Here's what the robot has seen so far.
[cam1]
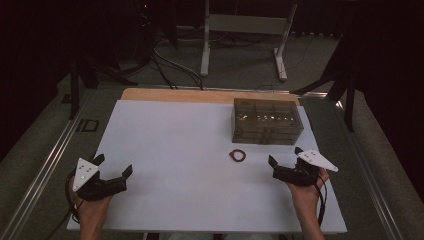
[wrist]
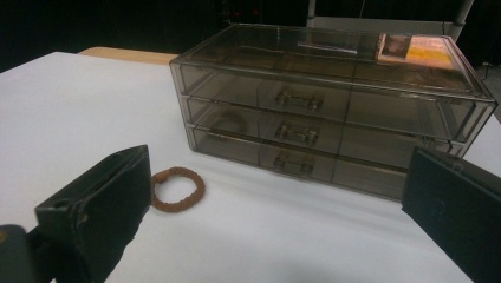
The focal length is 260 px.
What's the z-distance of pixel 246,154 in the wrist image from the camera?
about 25.6 centimetres
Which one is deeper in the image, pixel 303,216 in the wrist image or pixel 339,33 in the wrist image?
pixel 339,33 in the wrist image
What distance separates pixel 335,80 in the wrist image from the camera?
about 18.2 centimetres
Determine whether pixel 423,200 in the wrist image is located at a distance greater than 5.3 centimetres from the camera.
yes
